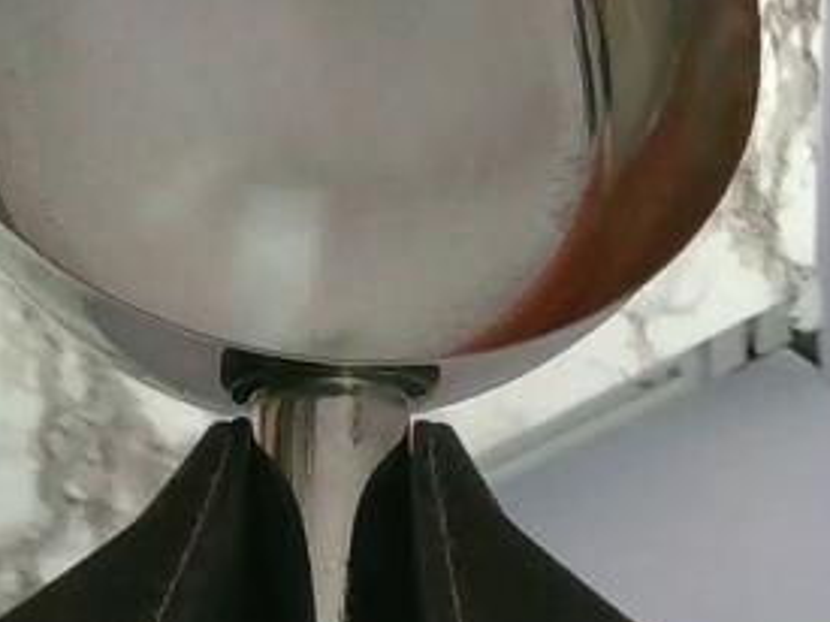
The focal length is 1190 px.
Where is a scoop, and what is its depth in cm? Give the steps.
Pixel: (315, 13)
Edge pixels: (77, 331), (755, 15)
Span in pixels = sqrt((755 - 77)^2 + (331 - 15)^2) = 748 px
Physical span ≈ 10.7 cm
Depth = focal length * physical span / span in pixels = 1190 * 10.7 / 748 = 17.0 cm
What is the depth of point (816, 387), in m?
0.610
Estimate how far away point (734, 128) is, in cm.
17.0
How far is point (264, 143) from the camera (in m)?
0.158
